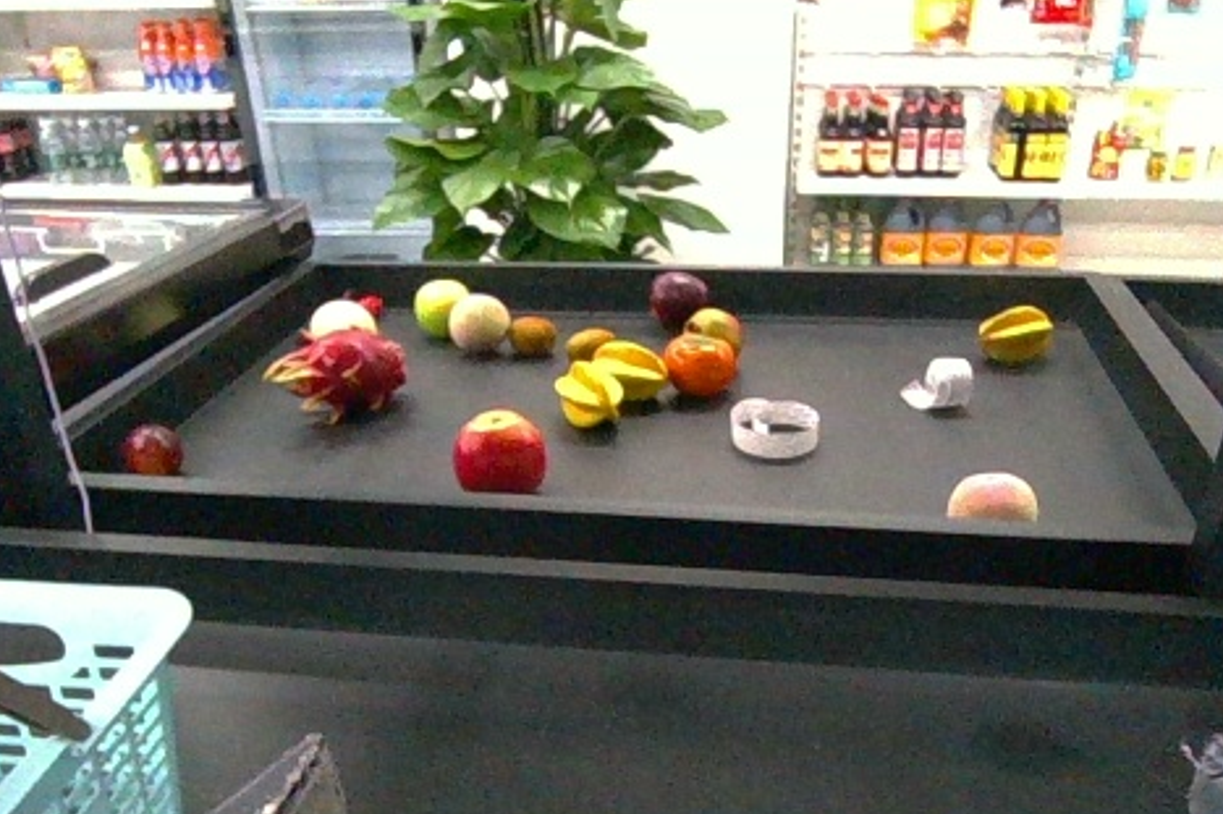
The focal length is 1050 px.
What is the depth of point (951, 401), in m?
1.193
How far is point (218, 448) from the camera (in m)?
1.164
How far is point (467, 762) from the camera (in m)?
0.723
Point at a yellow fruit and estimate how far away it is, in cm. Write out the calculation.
Pixel: (1014, 338)
Endpoints: (980, 336), (1051, 336)
Size in pixels = 1051 - 980 = 71 px
True size ~ 8.9 cm
Depth = focal length * true size / size in pixels = 1050 * 8.9 / 71 = 131.6 cm
